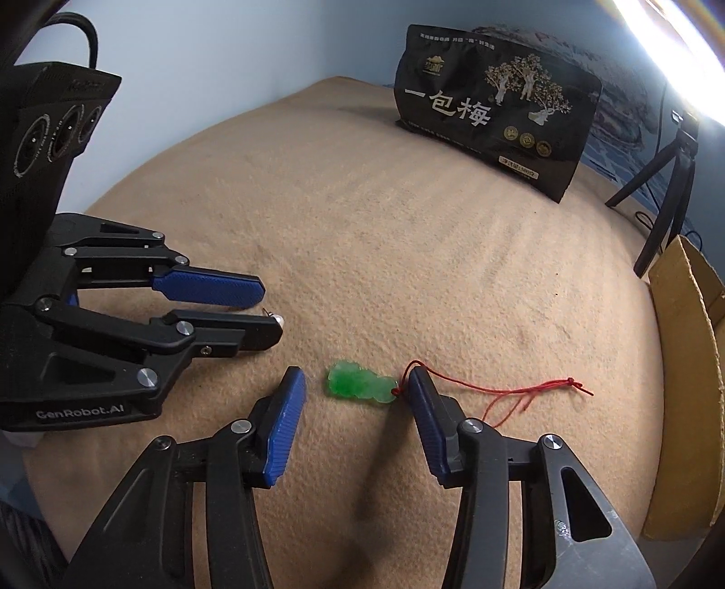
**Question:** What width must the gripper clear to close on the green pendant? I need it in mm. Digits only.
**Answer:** 14

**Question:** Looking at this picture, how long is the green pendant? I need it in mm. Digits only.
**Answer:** 31

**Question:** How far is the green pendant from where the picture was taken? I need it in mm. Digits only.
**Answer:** 121

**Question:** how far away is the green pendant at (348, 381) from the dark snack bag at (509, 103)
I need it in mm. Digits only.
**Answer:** 303

